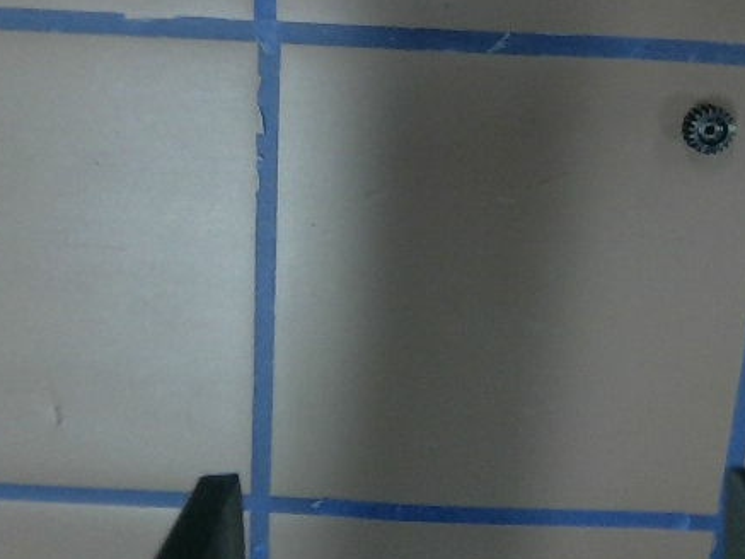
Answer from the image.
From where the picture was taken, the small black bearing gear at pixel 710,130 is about 36 cm away.
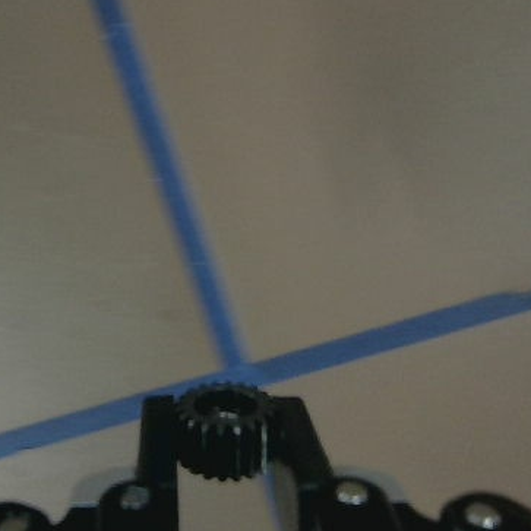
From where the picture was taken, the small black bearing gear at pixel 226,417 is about 14 cm away.
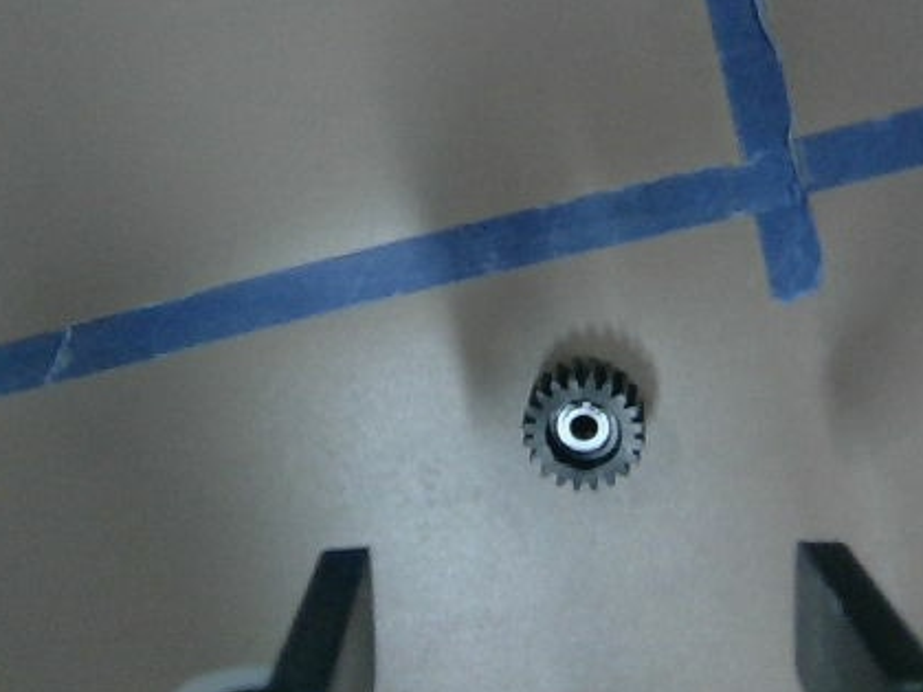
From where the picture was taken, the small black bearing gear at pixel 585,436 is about 19 cm away.
